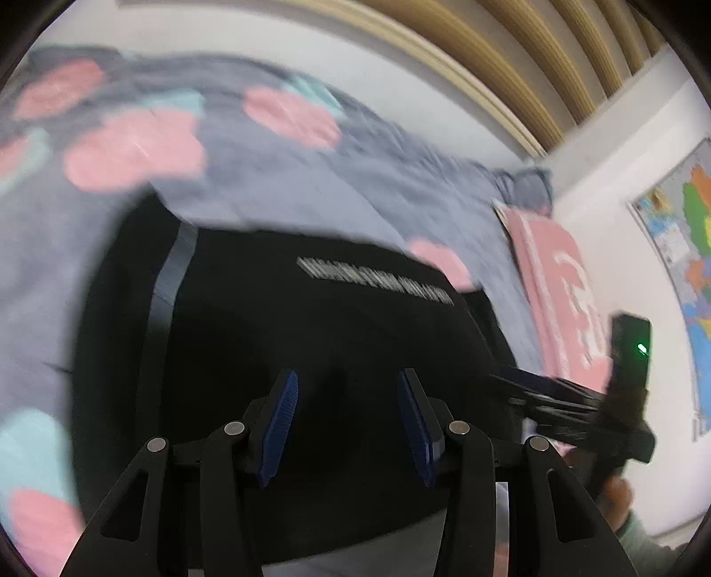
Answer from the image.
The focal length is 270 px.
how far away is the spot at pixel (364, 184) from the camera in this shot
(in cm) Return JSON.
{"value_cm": 48.1}
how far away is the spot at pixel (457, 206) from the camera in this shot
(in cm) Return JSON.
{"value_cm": 63.7}
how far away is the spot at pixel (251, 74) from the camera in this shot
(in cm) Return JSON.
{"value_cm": 42.2}
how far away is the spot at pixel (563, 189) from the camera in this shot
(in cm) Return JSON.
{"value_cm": 69.3}
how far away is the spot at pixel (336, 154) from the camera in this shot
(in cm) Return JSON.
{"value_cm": 48.3}
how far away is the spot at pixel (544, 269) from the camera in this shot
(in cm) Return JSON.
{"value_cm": 62.2}
